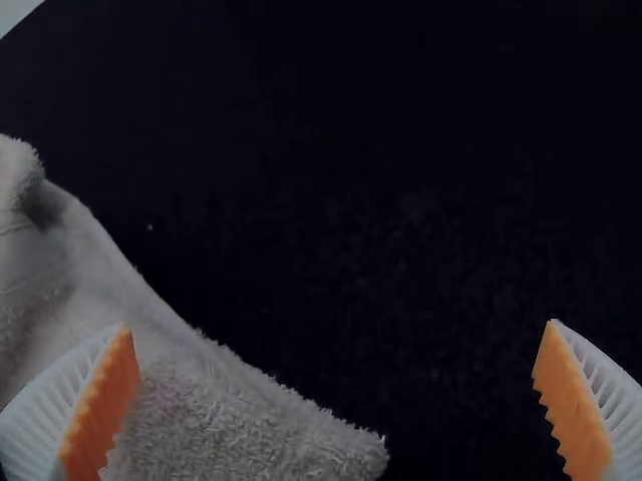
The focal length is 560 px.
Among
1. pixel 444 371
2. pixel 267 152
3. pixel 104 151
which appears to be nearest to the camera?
pixel 444 371

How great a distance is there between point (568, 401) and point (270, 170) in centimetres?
14.0

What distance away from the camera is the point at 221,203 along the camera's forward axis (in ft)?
0.665

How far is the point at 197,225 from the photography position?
0.656 ft

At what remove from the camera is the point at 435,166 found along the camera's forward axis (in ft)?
0.631

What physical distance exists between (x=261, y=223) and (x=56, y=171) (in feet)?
0.396

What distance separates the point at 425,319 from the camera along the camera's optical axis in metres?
0.163

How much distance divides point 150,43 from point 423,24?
0.498 ft

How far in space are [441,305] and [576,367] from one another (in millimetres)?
63

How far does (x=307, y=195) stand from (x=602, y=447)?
0.453ft

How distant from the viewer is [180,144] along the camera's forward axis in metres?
0.226

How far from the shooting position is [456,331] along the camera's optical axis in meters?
0.159

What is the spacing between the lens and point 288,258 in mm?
184

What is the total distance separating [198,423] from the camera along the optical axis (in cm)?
13.8

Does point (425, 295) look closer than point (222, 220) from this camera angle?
Yes

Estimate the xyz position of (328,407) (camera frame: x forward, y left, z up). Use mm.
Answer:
(154, 0, -45)

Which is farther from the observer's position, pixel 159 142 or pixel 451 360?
pixel 159 142

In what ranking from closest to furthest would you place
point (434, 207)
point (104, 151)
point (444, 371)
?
1. point (444, 371)
2. point (434, 207)
3. point (104, 151)

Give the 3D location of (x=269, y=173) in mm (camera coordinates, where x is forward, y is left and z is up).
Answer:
(206, 22, 29)

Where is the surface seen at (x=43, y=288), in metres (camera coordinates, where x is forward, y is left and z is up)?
(0.162, 0.095, -0.012)

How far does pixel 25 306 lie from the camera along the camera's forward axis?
15.5cm

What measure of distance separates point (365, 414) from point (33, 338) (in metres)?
0.108

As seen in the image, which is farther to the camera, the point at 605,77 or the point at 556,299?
the point at 605,77
